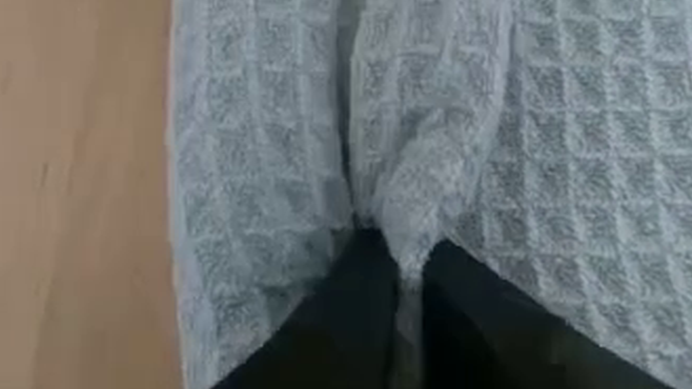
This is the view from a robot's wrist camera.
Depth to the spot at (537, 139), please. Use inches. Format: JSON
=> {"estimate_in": 4.4}
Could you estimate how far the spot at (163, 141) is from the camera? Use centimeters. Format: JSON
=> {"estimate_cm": 11.3}
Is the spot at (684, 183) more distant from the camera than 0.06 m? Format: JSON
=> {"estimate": true}
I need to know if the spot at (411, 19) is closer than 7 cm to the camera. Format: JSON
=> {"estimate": false}
